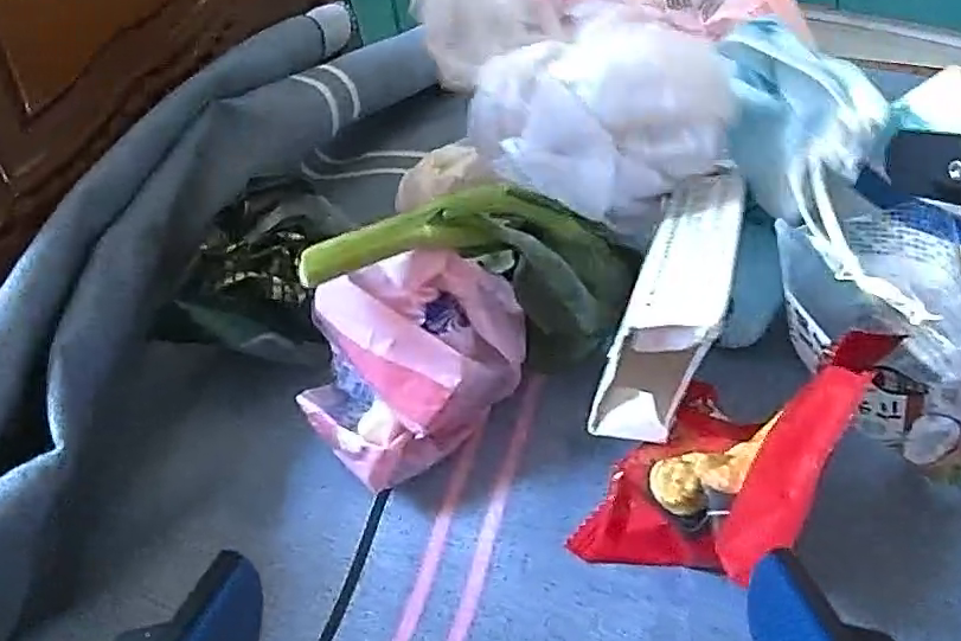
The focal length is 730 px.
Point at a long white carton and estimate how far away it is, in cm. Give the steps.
Position in the image: (679, 306)
Edges: (633, 292), (722, 325)
Size in pixels = √((722 − 633)² + (325 − 292)²) = 95 px
Real size ≈ 2.4 cm
Depth = focal length × real size ÷ size in pixels = 730 × 2.4 ÷ 95 = 18.4 cm
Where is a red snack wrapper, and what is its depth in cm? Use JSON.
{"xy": [721, 484], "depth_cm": 15.0}
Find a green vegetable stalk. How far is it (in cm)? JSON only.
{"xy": [401, 235], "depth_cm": 18.2}
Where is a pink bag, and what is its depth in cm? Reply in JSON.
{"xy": [412, 365], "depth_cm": 19.3}
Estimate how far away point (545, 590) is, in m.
0.19
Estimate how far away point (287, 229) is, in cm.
24.2
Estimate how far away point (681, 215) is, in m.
0.20
